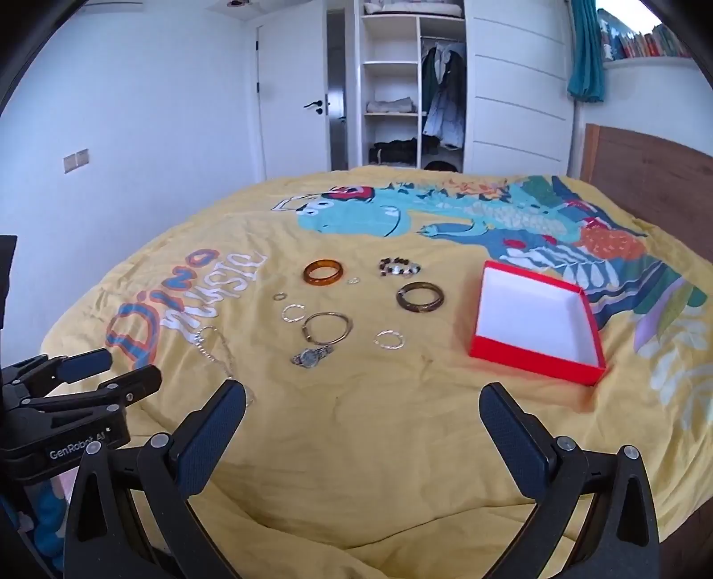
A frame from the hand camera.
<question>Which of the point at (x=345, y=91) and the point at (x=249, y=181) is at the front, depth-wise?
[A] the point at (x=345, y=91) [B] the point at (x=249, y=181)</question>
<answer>A</answer>
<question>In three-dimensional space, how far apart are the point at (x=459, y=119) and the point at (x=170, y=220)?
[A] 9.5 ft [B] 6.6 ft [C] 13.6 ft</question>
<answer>B</answer>
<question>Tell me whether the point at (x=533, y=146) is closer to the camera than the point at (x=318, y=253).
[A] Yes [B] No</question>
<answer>B</answer>
